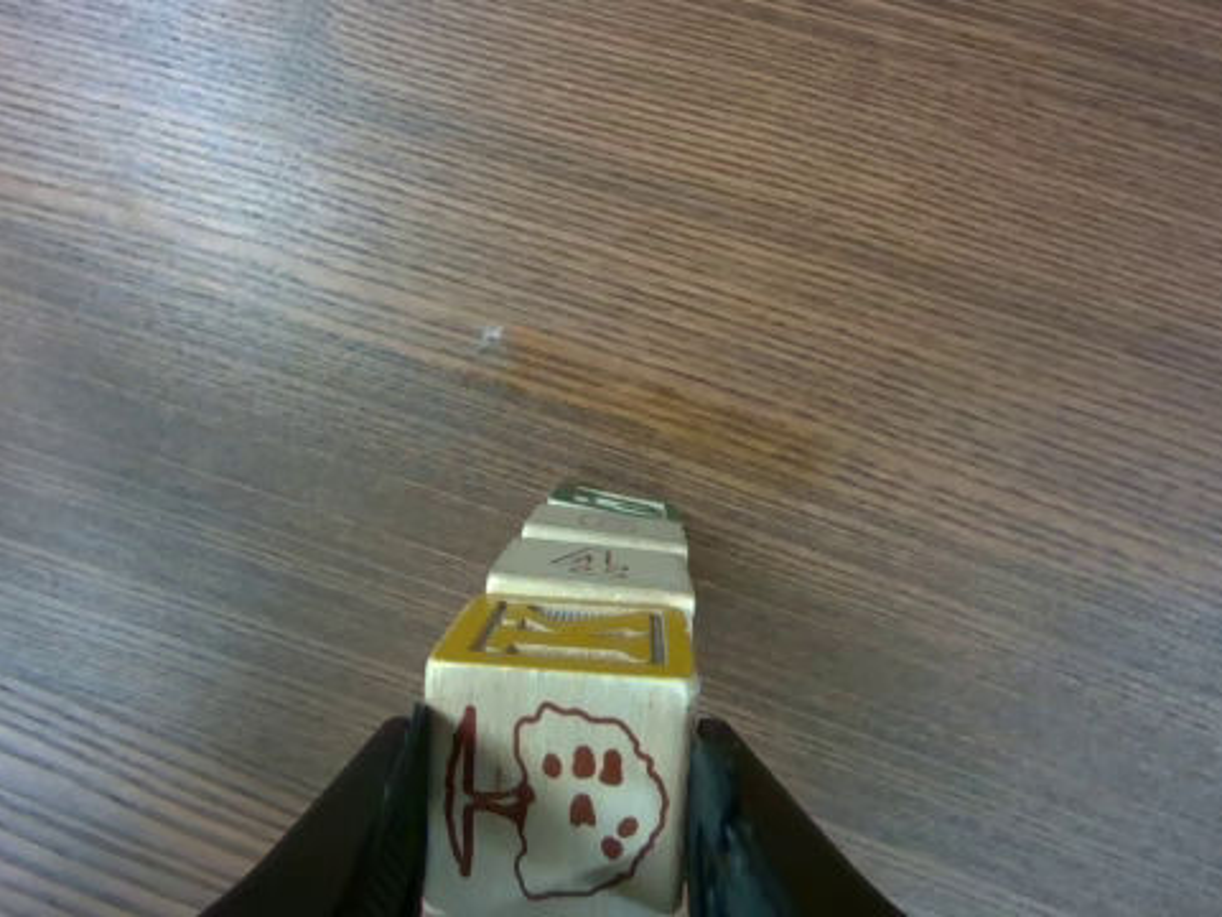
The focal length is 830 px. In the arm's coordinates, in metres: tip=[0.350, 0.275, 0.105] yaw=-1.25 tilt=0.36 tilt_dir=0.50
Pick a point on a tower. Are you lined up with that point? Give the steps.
Tower: at (589, 574)
Going straight down, the gripper lands at: (558, 759)
Gap right in the image ≈ 0.002 m
Gap up in the image ≈ 0.014 m
Image right, in the arm's axes = (cos(yaw), sin(yaw)) = (cos(-1.25), sin(-1.25)) = (0.315, -0.949)
Image up, in the arm's axes = (-sin(yaw), cos(yaw)) = (0.949, 0.315)
Move = gap right * image right + gap up * image up = 0.002 * (0.315, -0.949) + 0.014 * (0.949, 0.315) = (0.014, 0.003) m
New position = tip + move = (0.350, 0.275) + (0.014, 0.003) = (0.364, 0.278) m
Length of the move = sqrt(0.014^2 + 0.003^2) = 0.014 m
Lined up (within 0.02 m)? 0.014 < 0.02, so yes
